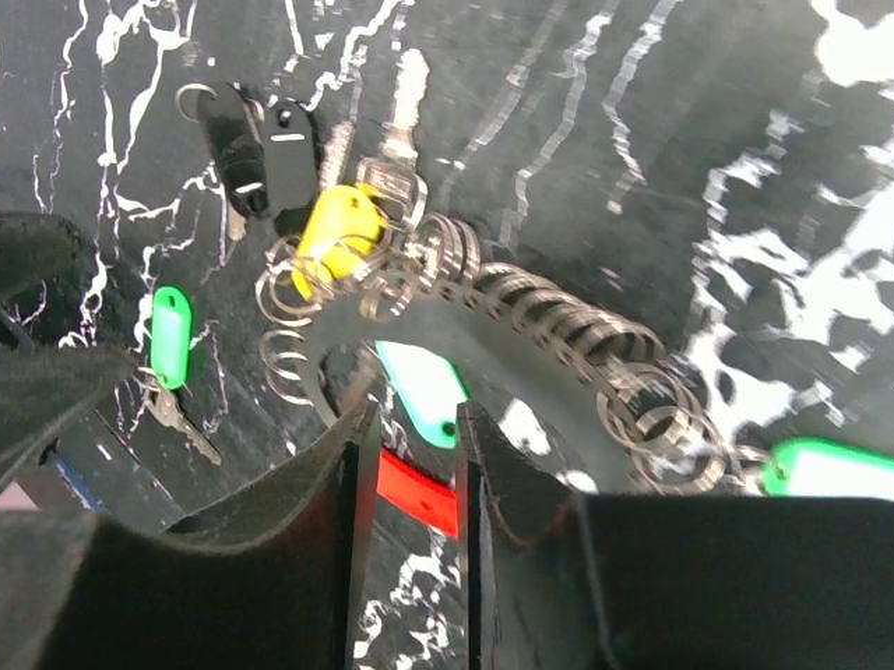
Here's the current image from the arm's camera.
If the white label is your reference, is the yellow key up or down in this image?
up
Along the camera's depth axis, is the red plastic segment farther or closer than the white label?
farther
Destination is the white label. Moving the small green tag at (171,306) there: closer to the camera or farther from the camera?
closer
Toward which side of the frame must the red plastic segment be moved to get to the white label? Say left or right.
right
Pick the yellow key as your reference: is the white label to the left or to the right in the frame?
right
